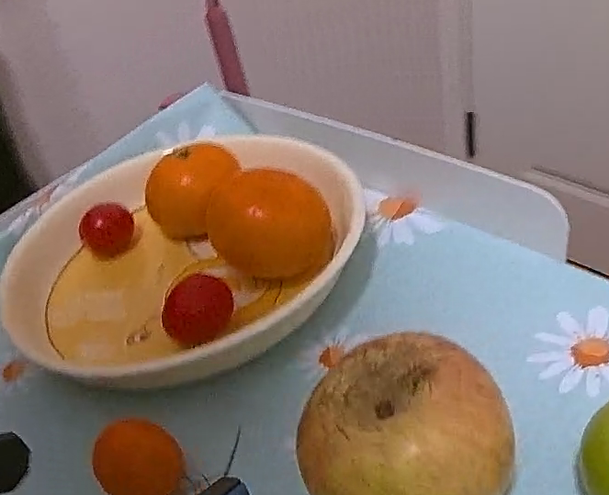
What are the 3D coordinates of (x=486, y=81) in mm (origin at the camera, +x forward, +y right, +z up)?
(1382, 371, 356)

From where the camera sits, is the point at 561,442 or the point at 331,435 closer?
the point at 331,435

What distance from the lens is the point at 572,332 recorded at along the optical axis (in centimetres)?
29.1

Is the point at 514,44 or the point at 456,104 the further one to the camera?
the point at 456,104

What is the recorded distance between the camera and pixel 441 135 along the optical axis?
152.1 centimetres

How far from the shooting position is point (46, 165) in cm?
89.8

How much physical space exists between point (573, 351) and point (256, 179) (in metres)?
0.172

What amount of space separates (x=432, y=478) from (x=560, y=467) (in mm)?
79

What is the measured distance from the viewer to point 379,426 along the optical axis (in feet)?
0.657

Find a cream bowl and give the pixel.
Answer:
(337,275)

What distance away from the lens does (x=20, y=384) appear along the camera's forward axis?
0.334 meters

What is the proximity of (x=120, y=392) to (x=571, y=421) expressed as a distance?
20.5 centimetres

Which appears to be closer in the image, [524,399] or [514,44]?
[524,399]

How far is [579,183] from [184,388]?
1.216 metres

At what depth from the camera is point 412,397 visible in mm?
203

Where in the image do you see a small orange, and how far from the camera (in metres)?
[139,461], 0.247 metres

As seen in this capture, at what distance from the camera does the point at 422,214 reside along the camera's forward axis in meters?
0.380

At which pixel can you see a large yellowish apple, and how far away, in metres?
[404, 439], 0.194 metres

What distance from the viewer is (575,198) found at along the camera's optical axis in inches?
53.81

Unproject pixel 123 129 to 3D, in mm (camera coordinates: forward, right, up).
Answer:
(969, -266, 174)
